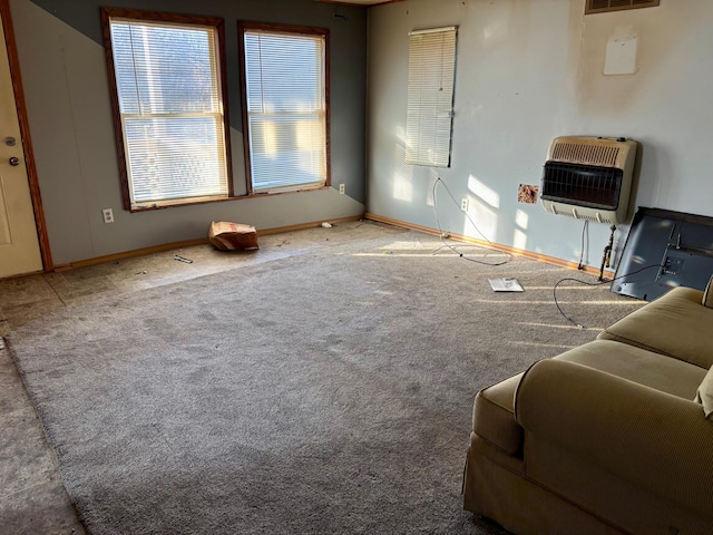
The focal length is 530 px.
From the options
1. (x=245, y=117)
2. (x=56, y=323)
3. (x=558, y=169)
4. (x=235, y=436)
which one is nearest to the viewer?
(x=235, y=436)

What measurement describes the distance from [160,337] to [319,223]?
289cm

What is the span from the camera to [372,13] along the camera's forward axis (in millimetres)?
5406

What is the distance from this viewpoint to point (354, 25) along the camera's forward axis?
543cm

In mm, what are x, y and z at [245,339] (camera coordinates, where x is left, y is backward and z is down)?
(625, -3008, 405)

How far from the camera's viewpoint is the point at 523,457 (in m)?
1.54

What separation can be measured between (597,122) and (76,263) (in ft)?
13.6

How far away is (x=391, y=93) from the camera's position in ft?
17.7

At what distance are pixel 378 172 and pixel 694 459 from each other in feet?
16.0

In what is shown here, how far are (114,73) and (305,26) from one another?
6.12ft

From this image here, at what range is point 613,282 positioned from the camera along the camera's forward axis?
3.77 m

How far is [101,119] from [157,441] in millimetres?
2999

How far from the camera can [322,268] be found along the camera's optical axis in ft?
14.0

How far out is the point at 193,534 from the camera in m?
1.66

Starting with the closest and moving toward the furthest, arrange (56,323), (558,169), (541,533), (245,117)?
(541,533) → (56,323) → (558,169) → (245,117)

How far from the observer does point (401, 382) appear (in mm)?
2545

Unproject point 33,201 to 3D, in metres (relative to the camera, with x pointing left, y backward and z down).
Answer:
(2.39, -3.95, -0.49)

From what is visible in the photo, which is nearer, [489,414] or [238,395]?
[489,414]

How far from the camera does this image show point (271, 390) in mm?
2482

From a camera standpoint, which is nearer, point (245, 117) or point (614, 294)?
point (614, 294)

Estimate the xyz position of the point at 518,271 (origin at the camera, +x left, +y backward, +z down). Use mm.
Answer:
(-1278, -4203, 31)

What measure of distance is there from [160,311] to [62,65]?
2.02 meters
